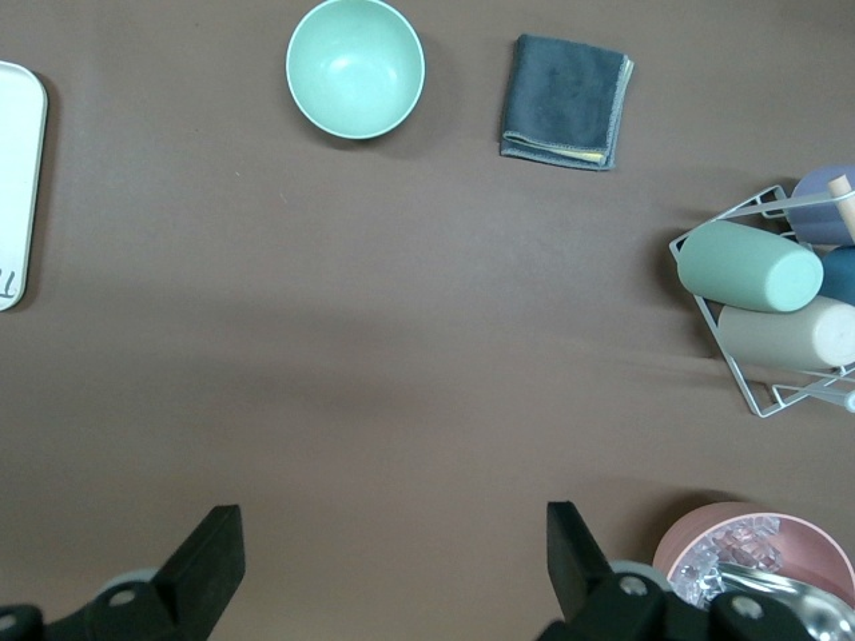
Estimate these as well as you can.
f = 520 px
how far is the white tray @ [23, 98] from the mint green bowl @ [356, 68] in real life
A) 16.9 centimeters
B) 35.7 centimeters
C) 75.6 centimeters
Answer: B) 35.7 centimeters
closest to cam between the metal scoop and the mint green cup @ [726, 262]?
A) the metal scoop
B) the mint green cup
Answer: B) the mint green cup
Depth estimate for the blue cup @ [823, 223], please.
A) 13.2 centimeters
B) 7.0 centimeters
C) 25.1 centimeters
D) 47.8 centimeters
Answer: D) 47.8 centimeters
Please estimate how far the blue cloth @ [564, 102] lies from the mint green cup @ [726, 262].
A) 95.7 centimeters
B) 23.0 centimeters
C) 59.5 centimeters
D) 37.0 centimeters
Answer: B) 23.0 centimeters
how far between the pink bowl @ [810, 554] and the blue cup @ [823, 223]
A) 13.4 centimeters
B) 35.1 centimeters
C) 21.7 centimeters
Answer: B) 35.1 centimeters
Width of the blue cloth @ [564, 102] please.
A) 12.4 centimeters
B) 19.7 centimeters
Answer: A) 12.4 centimeters
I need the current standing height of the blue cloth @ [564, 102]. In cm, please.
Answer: 1.9 centimeters
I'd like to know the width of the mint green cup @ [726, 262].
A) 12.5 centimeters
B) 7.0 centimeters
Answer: B) 7.0 centimeters
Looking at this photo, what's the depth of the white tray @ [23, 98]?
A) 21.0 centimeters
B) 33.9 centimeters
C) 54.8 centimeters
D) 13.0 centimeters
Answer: C) 54.8 centimeters
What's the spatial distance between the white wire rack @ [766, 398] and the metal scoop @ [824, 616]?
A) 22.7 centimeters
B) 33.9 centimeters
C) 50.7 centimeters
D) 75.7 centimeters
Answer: A) 22.7 centimeters
